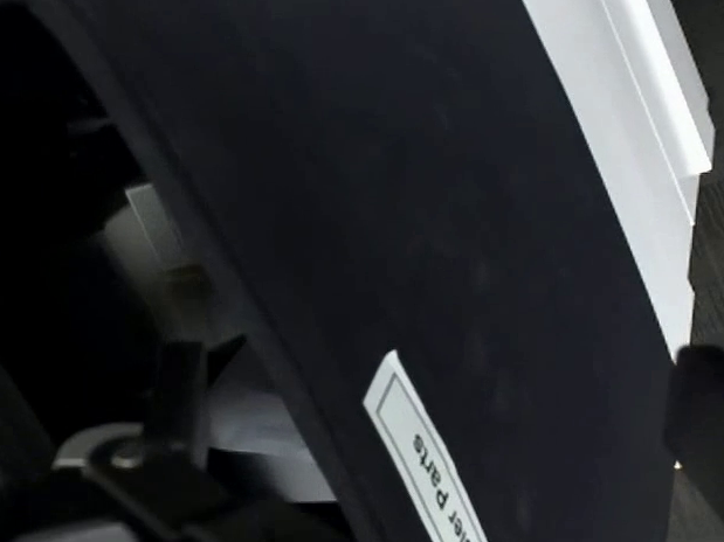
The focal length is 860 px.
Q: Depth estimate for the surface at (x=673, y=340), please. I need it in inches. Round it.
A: 26
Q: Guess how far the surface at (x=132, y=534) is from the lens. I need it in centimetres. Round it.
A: 10
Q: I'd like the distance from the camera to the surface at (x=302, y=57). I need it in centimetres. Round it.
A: 24
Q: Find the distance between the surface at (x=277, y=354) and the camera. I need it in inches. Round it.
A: 8
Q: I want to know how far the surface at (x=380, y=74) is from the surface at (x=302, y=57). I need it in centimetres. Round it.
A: 4
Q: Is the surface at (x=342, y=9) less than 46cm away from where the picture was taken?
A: Yes.
